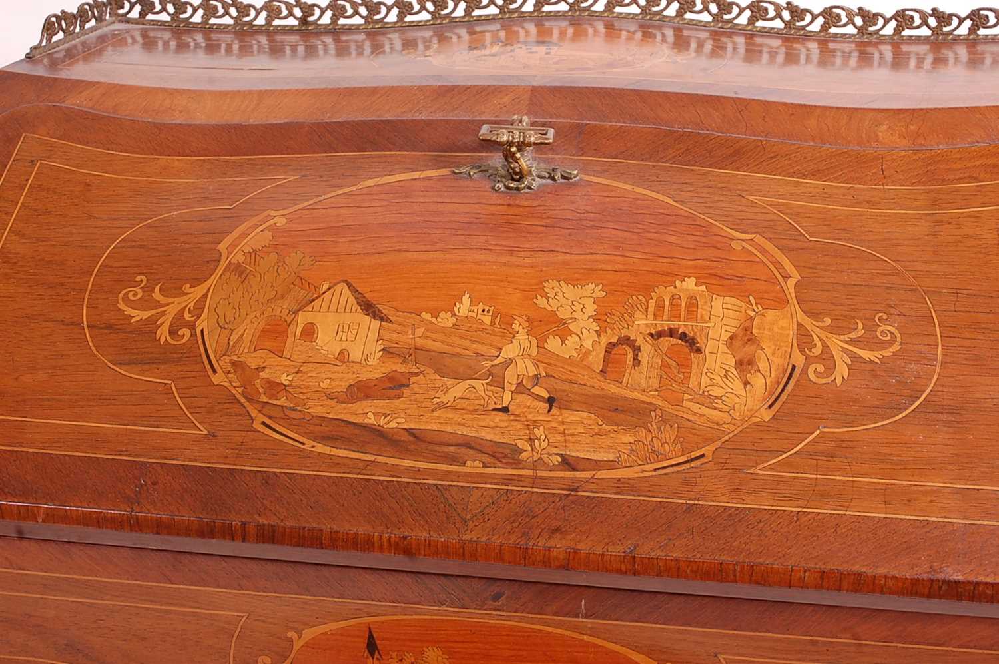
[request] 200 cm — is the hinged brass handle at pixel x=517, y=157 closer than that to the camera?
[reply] yes
